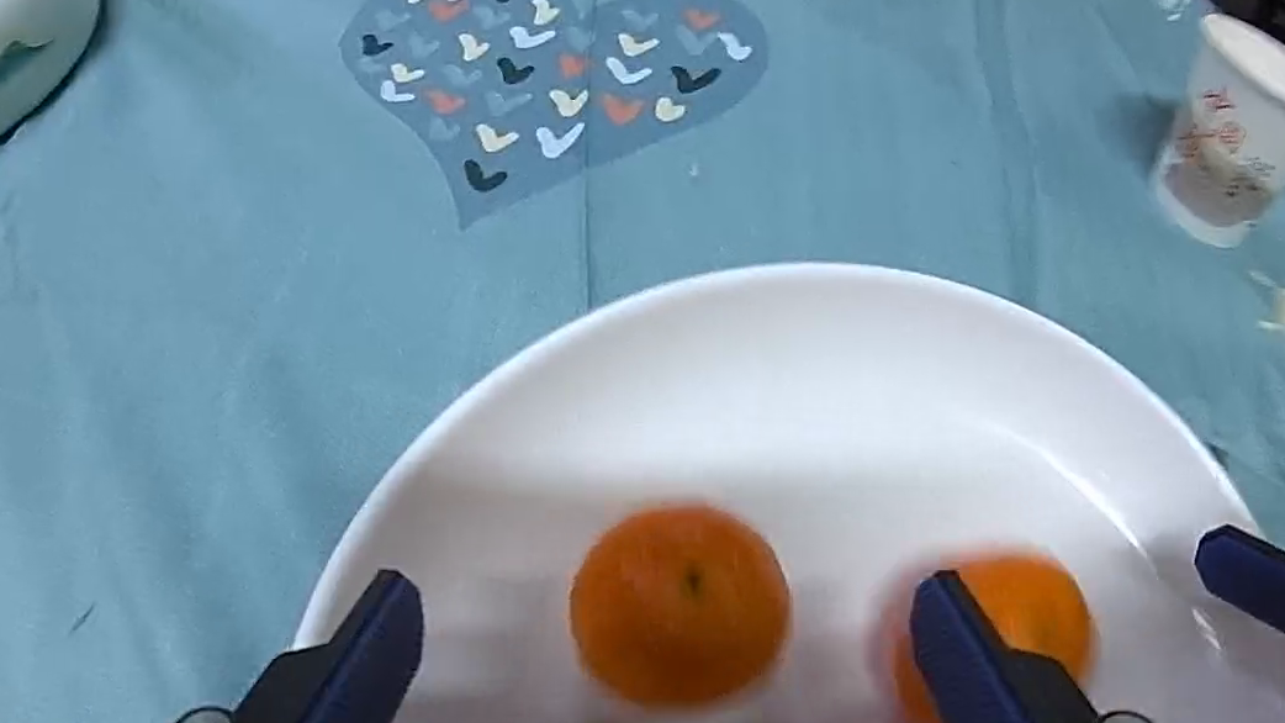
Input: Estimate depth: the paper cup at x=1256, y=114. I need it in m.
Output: 0.210 m
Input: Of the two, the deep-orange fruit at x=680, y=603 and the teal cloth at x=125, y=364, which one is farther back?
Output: The teal cloth
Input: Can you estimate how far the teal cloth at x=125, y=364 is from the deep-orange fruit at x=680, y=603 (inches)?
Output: 7.0 in
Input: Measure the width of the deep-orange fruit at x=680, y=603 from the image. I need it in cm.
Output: 4.4 cm
